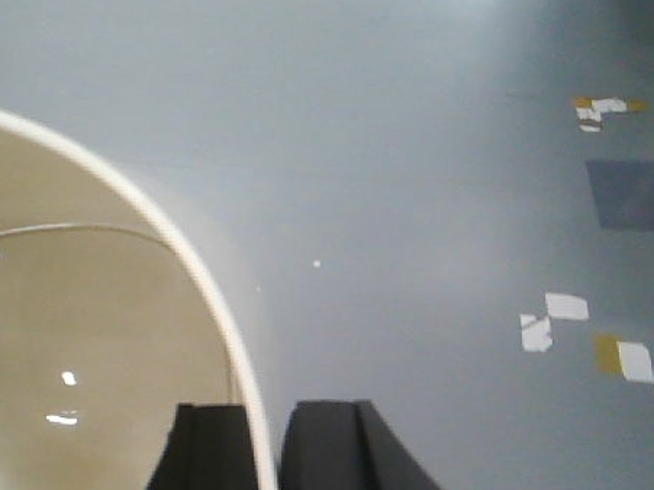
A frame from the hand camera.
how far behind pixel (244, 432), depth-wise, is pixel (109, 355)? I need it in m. Estimated 0.08 m.
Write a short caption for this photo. A round, pale-rimmed container sits on a grey surface with scattered white and brown patches, above dark gripper fingers.
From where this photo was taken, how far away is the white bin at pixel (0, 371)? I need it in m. Roughly 0.18 m.
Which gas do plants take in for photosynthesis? Carbon dioxide
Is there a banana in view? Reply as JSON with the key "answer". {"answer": "no"}
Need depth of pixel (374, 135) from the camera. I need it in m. Depth: 1.57 m.
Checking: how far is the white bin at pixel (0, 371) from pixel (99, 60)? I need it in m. About 1.79 m, straight-line.
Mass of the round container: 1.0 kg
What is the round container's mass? The round container's mass is 1.0 kg.
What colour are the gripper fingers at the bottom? The gripper fingers are black.
